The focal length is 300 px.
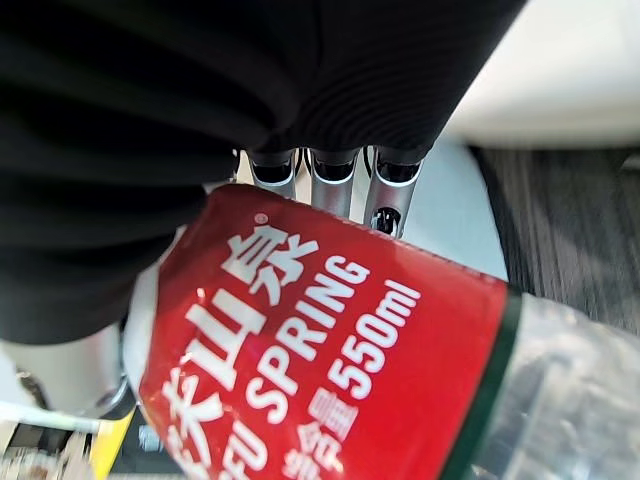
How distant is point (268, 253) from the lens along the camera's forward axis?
0.079 metres

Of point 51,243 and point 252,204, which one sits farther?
point 252,204

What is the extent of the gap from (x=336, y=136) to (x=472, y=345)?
0.057 metres

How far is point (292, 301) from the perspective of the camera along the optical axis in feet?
0.236

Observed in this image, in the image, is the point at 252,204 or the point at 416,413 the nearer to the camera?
the point at 416,413

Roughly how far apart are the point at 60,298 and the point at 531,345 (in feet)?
0.309

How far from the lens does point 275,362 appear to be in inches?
2.60

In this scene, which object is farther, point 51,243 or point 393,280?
point 393,280

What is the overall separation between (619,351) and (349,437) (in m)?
0.061

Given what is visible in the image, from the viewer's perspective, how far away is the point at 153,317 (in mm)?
74

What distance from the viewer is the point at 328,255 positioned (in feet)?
0.255

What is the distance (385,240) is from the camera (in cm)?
8.1

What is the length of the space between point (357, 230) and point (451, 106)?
0.117 feet

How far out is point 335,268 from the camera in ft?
0.248

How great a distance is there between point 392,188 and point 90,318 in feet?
0.332

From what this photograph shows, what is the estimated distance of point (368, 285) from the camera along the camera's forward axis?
7.3 cm

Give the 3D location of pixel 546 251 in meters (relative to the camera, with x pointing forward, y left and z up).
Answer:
(0.558, -0.436, 0.000)

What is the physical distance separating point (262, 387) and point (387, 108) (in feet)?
0.214

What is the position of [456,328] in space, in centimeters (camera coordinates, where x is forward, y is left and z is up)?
(6.7, -3.2, -1.7)

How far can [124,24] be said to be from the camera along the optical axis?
0.036 meters

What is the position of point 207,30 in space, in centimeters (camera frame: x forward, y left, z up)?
(3.9, 1.3, 2.9)
